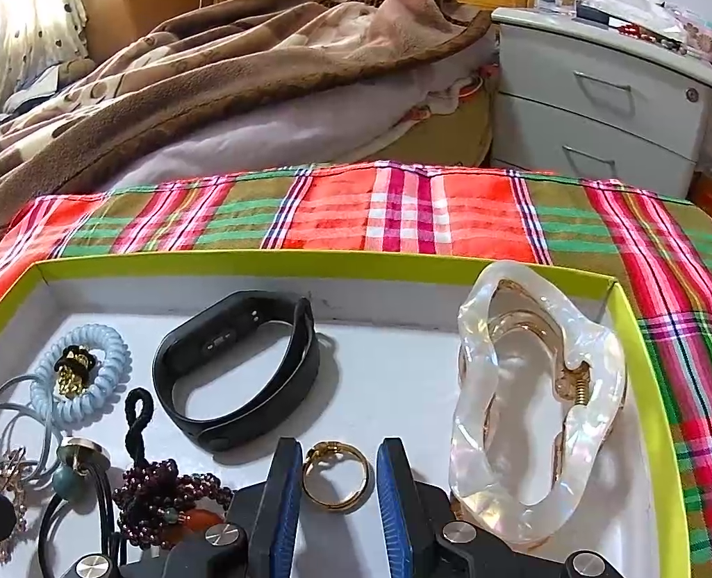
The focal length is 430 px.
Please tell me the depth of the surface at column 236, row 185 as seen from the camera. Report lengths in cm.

Approximately 26.9cm.

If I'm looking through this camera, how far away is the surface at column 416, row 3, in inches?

Approximately 25.5in.

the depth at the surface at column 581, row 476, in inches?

Approximately 3.4in.

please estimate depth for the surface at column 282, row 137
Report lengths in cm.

Approximately 48.2cm.

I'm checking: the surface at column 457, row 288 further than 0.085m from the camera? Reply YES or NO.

YES.

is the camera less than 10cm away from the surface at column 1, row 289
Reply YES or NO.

NO.

